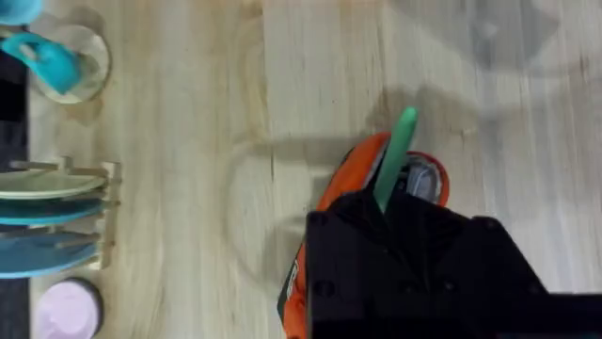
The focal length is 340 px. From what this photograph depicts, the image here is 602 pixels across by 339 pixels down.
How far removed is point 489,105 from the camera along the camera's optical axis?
0.367 m

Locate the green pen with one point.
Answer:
(394, 159)

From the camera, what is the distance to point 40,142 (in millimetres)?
434

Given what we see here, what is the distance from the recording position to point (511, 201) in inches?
14.14

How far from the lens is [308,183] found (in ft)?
1.271

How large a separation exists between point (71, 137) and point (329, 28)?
0.343 metres

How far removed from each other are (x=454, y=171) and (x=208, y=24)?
0.331 m

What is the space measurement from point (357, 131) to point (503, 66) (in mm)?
168

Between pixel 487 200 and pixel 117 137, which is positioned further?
pixel 117 137

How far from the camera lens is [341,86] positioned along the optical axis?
0.388m

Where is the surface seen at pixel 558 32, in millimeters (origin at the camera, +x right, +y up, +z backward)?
(274, 148, -361)

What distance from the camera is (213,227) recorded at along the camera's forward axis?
1.310 ft

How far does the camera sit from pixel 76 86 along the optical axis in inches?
16.61

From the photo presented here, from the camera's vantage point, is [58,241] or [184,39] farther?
[184,39]

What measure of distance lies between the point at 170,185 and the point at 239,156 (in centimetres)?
9.1

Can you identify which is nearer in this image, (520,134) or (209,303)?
(520,134)

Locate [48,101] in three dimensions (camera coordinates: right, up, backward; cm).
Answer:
(-31.8, 9.1, -43.6)

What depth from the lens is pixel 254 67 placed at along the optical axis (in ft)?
1.320
